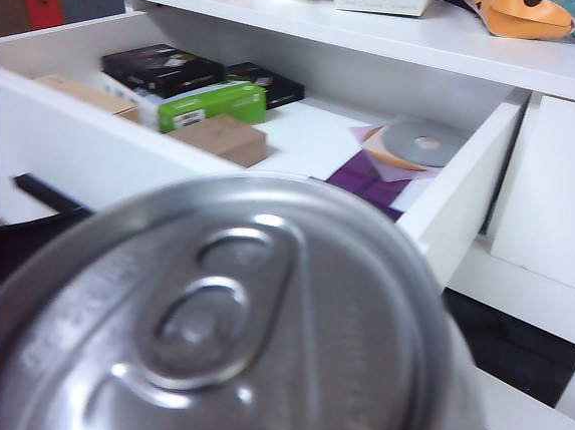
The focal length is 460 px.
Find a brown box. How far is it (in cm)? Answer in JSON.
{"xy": [120, 107], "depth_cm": 50.6}
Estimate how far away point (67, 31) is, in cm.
57.8
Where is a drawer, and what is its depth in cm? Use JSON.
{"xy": [480, 106], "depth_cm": 54.9}
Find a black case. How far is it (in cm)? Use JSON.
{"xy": [168, 71], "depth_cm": 57.4}
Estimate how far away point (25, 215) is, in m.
0.436
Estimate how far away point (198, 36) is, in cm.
74.0
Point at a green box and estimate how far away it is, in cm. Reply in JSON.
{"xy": [237, 99], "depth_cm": 57.8}
